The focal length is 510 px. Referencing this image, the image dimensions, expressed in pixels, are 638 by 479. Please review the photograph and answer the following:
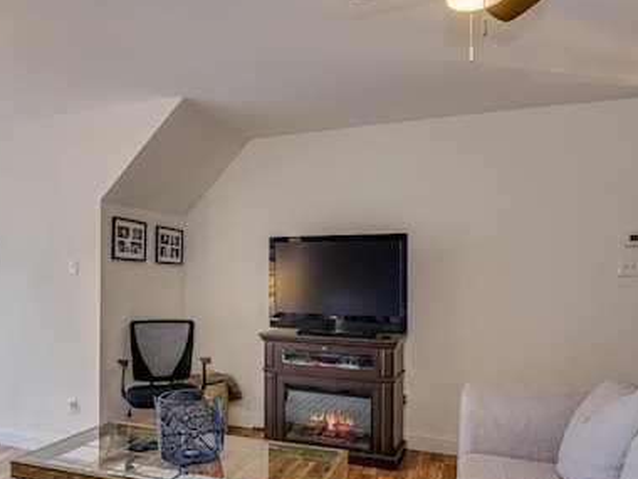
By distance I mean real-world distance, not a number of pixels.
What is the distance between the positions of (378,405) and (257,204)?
1.86 meters

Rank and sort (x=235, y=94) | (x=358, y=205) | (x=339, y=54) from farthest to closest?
(x=358, y=205), (x=235, y=94), (x=339, y=54)

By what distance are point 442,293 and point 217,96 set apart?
207 cm

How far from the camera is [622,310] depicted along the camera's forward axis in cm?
347

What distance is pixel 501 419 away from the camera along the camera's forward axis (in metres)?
2.39

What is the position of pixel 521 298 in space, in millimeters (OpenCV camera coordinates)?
(1369, 413, 3626)

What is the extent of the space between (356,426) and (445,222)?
1581 mm

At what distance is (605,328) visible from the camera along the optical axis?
349cm

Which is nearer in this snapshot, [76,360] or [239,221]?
[76,360]

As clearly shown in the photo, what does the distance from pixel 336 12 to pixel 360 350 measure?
2083mm

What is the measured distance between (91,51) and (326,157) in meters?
1.97

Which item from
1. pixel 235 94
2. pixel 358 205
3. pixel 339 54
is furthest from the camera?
pixel 358 205

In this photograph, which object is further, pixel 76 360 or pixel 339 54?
pixel 76 360

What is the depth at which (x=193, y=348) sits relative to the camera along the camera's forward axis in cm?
421

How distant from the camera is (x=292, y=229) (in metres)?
4.10

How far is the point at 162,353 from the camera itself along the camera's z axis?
12.3 ft

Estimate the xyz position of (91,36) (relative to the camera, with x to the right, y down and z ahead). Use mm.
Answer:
(-1084, -960, 2378)

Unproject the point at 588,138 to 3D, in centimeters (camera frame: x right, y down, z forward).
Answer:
(174, -65, 358)

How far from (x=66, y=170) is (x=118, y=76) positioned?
3.34ft

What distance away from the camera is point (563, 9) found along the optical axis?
234 cm

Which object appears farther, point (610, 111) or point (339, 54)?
point (610, 111)

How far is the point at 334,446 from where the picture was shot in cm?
347

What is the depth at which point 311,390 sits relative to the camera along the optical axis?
3552mm
